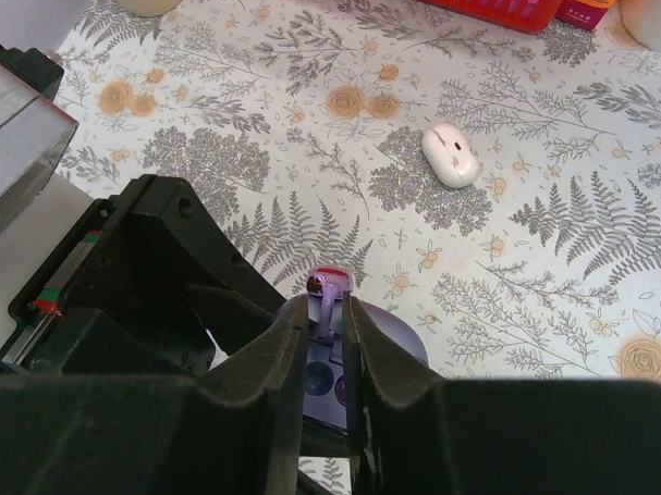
distance between the surface at (21, 127) and the surface at (193, 156) ... 39.8 cm
the surface at (52, 26) camera depth ... 56.7 cm
depth to the surface at (21, 127) ... 9.3 cm
